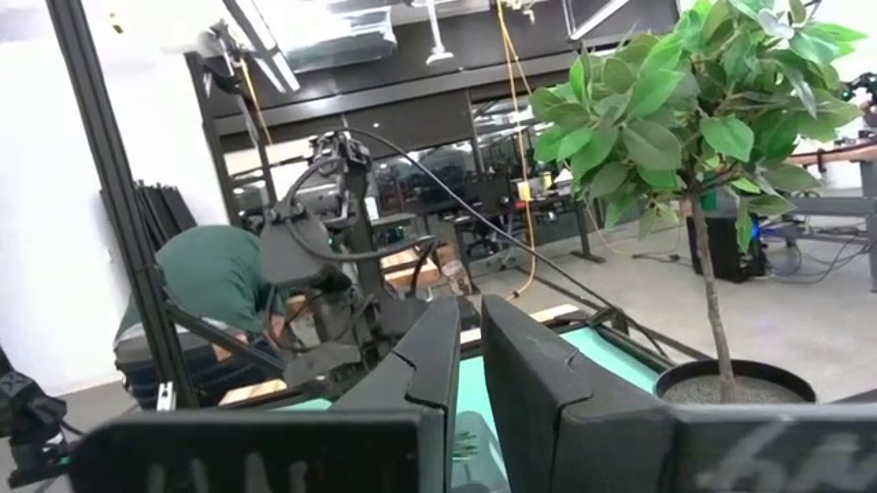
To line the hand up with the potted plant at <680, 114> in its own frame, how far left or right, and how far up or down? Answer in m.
Shift 0.162 meters to the right and 0.031 meters up.
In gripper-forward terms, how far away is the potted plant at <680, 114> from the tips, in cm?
Roughly 22.9 centimeters ahead of the tips.
